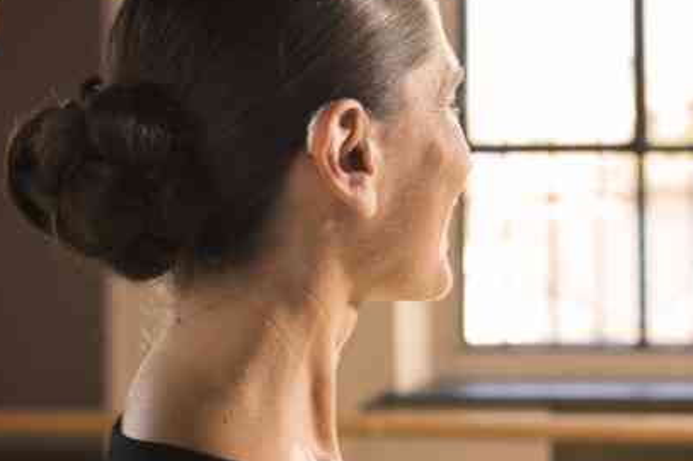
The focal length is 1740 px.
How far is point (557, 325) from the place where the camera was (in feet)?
13.4

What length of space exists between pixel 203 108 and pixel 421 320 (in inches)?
124

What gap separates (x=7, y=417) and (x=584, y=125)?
1478 millimetres

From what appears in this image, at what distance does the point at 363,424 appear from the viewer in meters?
3.63

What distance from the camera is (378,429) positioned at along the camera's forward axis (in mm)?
3619

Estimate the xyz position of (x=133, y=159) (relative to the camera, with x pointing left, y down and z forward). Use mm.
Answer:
(110, -37, 897)

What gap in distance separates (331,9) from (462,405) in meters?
2.95

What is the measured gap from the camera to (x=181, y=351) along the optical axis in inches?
34.9

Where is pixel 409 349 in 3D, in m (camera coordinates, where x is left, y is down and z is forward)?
(-0.14, 0.26, 3.88)

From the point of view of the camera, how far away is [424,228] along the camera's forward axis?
0.97m

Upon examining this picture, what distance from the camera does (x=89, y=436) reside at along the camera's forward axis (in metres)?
3.83

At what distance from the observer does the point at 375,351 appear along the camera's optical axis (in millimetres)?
3791

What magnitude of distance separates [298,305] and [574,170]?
319 cm

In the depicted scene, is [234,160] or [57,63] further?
[57,63]

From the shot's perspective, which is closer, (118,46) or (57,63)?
(118,46)

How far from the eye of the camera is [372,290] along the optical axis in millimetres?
977

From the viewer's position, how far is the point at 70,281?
12.5ft

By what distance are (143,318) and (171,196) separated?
2.80 meters

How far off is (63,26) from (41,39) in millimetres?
60

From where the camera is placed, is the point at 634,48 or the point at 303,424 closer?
the point at 303,424

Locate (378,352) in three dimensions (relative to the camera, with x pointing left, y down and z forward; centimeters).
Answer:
(-7, 27, 379)
